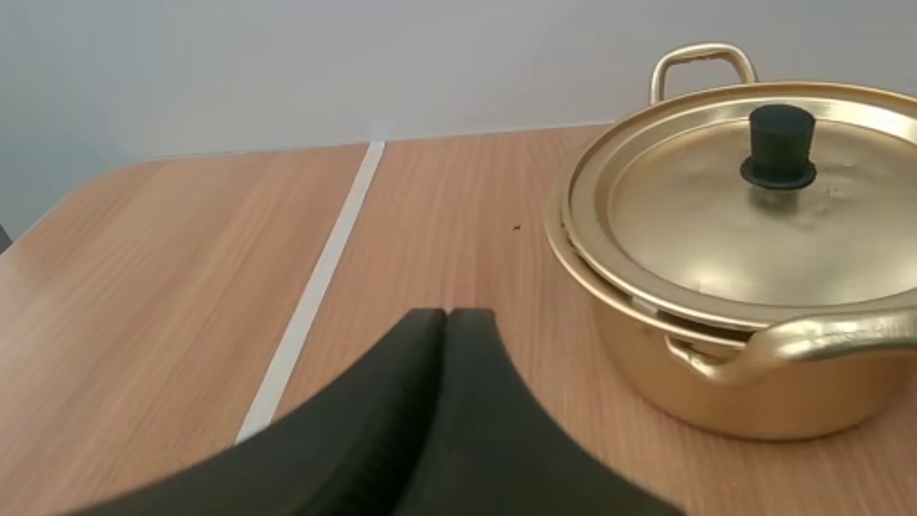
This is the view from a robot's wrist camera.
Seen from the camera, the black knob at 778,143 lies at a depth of 25.4 cm.
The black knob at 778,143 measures 2.1 cm across.
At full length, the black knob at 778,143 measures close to 3.3 cm.
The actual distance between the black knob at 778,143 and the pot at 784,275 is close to 5.3 cm.
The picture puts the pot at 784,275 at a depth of 22.5 cm.
